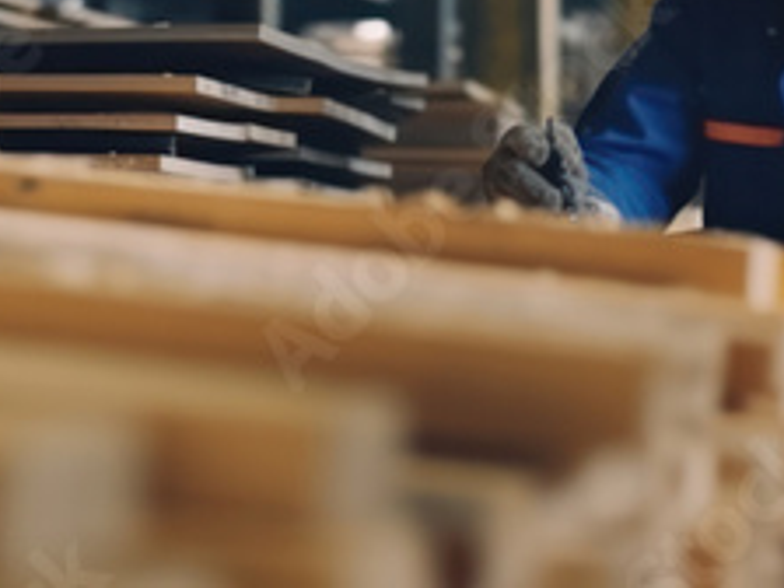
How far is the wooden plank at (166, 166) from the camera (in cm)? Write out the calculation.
Edge pixels: (84, 157), (247, 175)
Actual size: about 34.2 cm
Size in pixels = sqrt((247 - 84)^2 + (175 - 157)^2) = 164 px
Focal length: about 2060 px
Depth = focal length * actual size / size in pixels = 2060 * 34.2 / 164 = 429.6 cm
